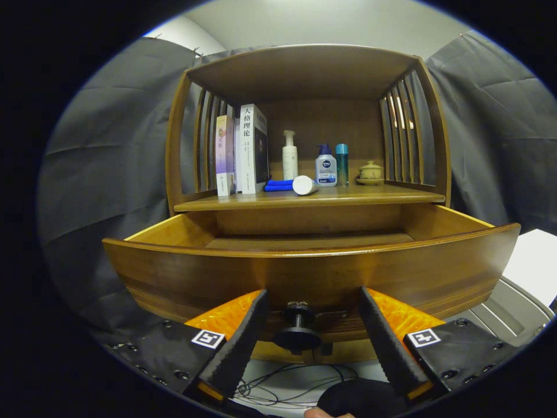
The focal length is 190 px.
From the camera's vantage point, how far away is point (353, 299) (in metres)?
0.127

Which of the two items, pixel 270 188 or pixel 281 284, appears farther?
pixel 270 188

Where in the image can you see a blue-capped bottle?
(325,165)

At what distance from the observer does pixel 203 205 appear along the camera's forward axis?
34.3cm

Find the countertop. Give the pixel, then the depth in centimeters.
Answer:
(341,198), 28.9 centimeters

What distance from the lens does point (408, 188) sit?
0.400 metres

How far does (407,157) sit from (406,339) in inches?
18.88

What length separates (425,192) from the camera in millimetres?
296

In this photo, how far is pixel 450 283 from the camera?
0.360 feet

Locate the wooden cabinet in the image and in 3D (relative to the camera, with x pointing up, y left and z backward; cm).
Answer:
(312, 74), at (42.1, -6.4, -39.0)

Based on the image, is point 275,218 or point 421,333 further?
point 275,218

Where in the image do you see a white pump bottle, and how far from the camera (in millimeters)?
[289, 155], 527 millimeters

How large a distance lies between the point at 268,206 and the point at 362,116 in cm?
52.8

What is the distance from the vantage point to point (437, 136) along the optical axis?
0.764ft

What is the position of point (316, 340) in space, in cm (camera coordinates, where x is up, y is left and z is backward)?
(-10.1, -2.0, -9.8)

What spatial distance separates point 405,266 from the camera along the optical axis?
114mm

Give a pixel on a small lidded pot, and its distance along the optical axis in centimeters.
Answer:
(370,172), 49.7 centimeters

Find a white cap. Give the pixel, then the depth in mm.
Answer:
(304,185), 330 mm

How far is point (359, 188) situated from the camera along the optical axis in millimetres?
449

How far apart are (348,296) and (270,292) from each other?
0.061m

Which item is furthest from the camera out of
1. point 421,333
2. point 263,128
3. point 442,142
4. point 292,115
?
point 292,115

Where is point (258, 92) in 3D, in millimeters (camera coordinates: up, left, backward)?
(427, 86, -509)

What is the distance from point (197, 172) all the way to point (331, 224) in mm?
363
